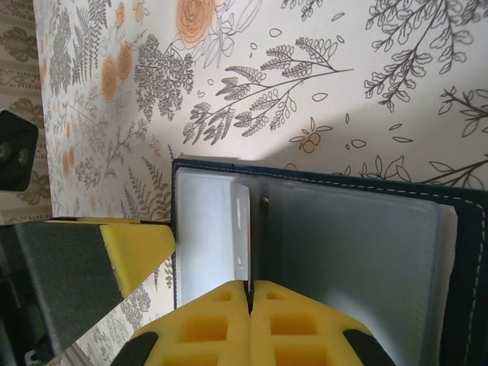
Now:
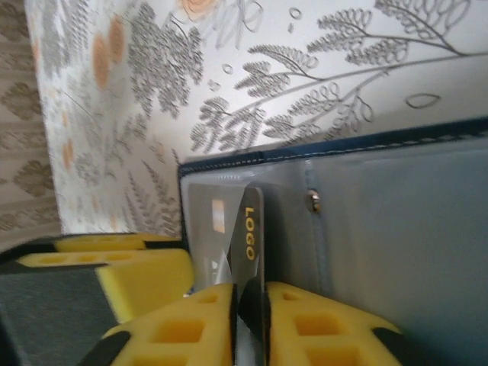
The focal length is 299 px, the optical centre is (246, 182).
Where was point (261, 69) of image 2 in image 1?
[233, 82]
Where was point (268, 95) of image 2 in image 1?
[237, 99]
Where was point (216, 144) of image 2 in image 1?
[202, 136]
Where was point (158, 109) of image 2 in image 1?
[157, 114]
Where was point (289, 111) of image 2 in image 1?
[250, 109]
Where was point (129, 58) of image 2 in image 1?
[135, 75]
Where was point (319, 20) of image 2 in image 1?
[267, 50]
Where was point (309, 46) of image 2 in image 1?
[261, 67]
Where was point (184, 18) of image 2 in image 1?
[181, 46]
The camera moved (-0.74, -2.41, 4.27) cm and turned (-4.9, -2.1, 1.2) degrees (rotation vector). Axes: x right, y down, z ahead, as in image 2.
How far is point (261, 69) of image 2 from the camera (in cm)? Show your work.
Same point in image 1: (233, 82)
Lens distortion: small
Without the rotation = (233, 82) rotated by (4.9, 2.1, -1.2) degrees = (241, 53)
Shift in x = 241 - 261 = -20 px
Pixels from centre = 241 - 246 = -5 px
Depth = (focal length · move right - pixels from centre · move ahead) / shift = (299 · (-0.74) - (-5) · 4.27) / (-20) = (-221.26 - (-21.35)) / (-20) = -199.91 / (-20) = 10.0 cm
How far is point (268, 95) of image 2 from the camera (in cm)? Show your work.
Same point in image 1: (237, 99)
Lens distortion: small
Without the rotation = (237, 99) rotated by (4.9, 2.1, -1.2) degrees = (246, 71)
Shift in y = 71 - 95 = -24 px
Pixels from centre = 71 - 182 = -111 px
Depth = (focal length · move down - pixels from centre · move ahead) / shift = (299 · (-2.41) - (-111) · 4.27) / (-24) = (-720.59 - (-473.97)) / (-24) = -246.62 / (-24) = 10.3 cm
